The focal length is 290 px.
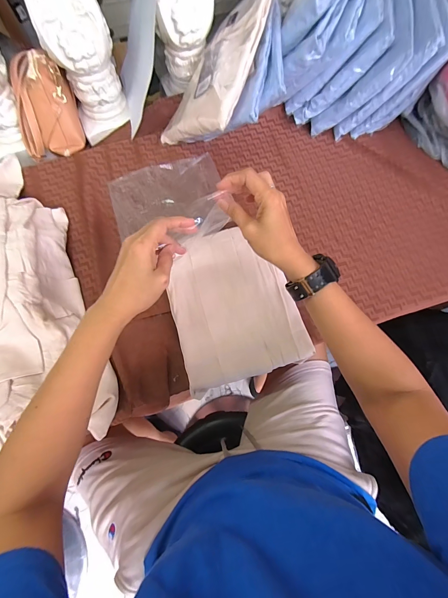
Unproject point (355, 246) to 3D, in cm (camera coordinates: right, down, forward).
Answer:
(25.8, -10.0, 55.8)

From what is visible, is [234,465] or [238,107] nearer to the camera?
[234,465]

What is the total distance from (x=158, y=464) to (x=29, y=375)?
0.857ft

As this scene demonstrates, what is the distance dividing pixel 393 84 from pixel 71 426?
0.722 meters

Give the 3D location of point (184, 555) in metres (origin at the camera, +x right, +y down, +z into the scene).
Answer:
(-0.039, 0.261, 0.282)

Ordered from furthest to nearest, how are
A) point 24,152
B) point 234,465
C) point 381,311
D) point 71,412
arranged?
point 24,152
point 381,311
point 234,465
point 71,412

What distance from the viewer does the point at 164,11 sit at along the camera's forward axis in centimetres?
53.7

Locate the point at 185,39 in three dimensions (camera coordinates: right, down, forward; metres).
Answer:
(-0.073, -0.497, 0.577)

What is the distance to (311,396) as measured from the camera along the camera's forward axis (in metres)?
0.561

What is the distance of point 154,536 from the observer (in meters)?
0.424

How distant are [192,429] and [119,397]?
0.237 m

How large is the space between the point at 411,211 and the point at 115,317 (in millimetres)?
592

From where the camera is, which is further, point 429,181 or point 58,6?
point 429,181

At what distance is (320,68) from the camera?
0.530 meters

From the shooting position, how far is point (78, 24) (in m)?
0.517

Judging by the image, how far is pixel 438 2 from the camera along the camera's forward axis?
0.463 metres

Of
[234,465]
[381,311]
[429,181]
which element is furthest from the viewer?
[429,181]

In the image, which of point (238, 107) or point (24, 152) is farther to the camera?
point (24, 152)

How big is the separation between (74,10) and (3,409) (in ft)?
2.105

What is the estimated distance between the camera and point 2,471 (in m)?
0.271

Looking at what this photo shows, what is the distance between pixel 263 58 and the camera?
1.676 ft

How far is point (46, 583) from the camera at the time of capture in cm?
22.2

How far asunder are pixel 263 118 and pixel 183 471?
740 millimetres
